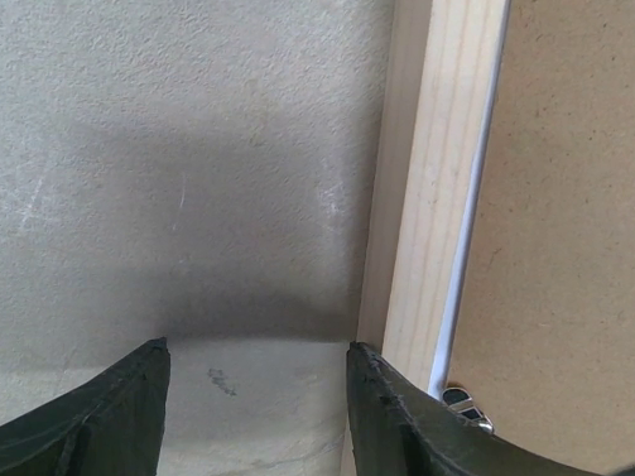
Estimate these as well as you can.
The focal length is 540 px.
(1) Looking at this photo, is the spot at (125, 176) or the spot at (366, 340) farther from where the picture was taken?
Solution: the spot at (366, 340)
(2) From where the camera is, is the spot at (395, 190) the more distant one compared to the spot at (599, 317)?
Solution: no
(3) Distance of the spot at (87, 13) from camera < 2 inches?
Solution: no
